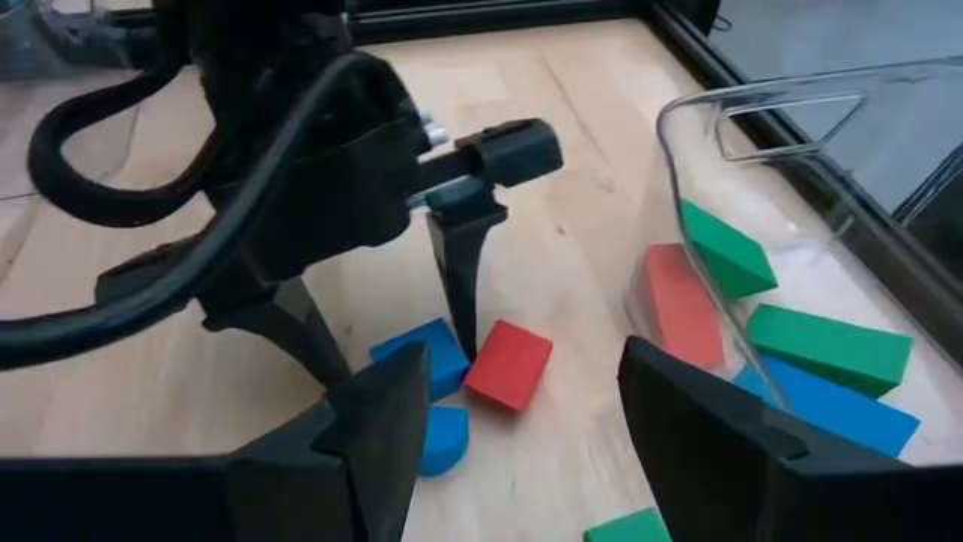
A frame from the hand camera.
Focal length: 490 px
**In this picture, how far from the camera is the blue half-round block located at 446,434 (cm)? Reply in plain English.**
19.5 centimetres.

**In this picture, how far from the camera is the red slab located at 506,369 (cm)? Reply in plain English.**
22.1 centimetres.

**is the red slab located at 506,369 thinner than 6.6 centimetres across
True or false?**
True

